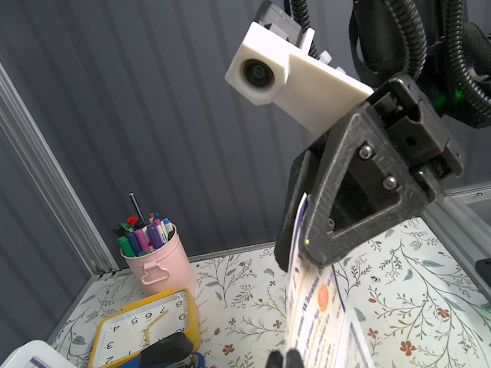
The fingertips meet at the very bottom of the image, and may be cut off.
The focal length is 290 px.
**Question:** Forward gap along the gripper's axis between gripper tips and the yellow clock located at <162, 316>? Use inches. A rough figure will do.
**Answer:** Roughly 11 in.

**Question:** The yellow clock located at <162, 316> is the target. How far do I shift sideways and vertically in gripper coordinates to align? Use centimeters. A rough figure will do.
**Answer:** 19 cm to the left / 28 cm down.

